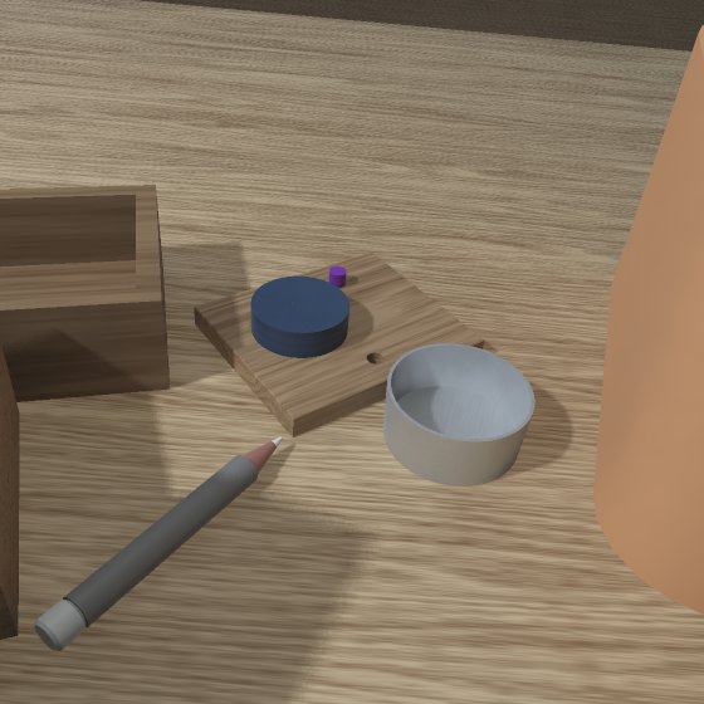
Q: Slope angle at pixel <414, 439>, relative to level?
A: 88 degrees
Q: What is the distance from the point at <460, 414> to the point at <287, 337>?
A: 7 cm
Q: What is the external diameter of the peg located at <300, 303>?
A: 4 cm
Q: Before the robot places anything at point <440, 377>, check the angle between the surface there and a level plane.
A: 88 degrees
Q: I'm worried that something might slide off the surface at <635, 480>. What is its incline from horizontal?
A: 90 degrees
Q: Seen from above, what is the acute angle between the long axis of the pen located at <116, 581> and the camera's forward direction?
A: 32 degrees
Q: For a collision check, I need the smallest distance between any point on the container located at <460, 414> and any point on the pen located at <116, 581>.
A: 4 cm
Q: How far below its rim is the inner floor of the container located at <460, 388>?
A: 2 cm
